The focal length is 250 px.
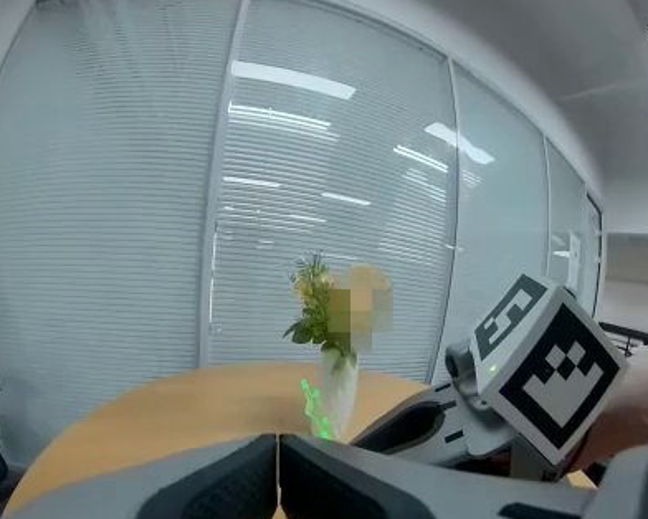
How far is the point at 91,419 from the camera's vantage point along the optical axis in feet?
0.859

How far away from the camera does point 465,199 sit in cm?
126.6

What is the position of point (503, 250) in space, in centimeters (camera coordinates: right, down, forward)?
(106.5, -9.2, 139.8)

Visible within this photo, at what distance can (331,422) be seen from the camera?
0.336 meters

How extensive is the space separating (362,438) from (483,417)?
9.9cm

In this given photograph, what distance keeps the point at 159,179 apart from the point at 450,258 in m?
1.286

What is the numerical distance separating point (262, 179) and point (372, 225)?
468mm

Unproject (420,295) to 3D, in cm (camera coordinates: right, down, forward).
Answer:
(44.7, 15.1, 113.7)

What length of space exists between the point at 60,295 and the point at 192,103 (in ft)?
2.790

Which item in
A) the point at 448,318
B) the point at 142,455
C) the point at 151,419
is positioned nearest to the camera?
the point at 142,455

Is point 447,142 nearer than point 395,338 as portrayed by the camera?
No

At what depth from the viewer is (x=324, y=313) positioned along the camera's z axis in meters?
0.349

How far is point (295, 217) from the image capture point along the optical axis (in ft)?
3.023

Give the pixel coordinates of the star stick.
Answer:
[324,432]

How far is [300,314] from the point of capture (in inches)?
35.90

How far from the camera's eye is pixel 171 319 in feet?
2.420

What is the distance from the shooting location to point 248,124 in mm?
871

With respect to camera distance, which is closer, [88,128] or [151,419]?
[151,419]
